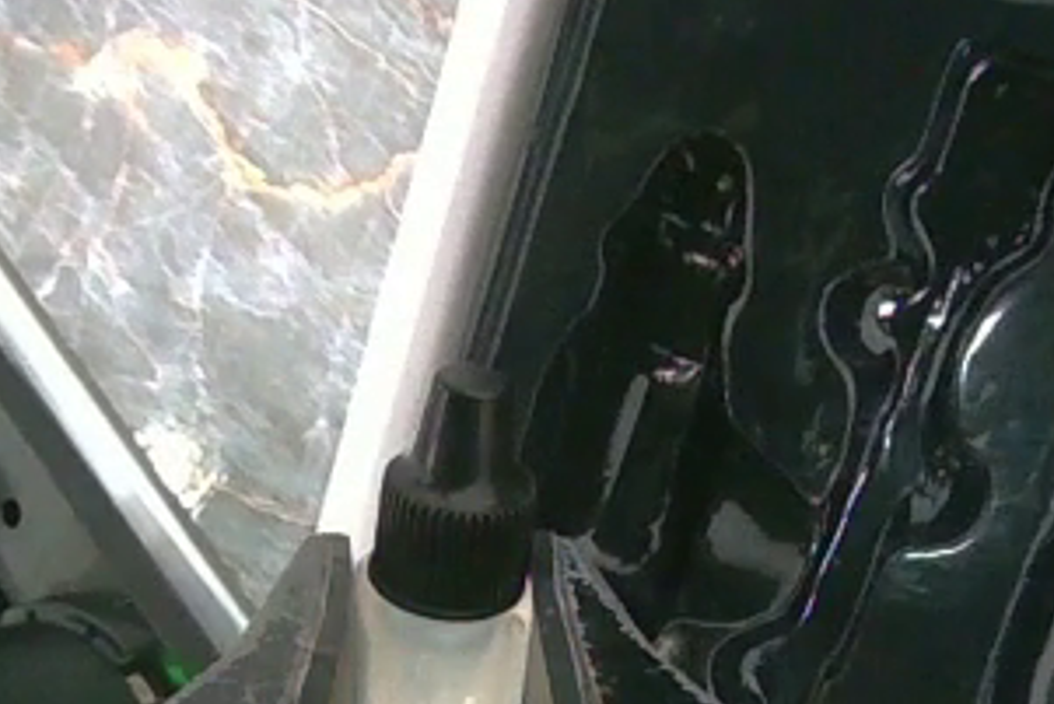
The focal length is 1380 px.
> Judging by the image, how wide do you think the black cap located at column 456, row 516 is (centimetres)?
1.5 cm
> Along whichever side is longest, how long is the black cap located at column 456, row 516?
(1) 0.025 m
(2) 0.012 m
1
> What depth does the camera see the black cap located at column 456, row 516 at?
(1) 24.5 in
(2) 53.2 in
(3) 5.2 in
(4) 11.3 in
3
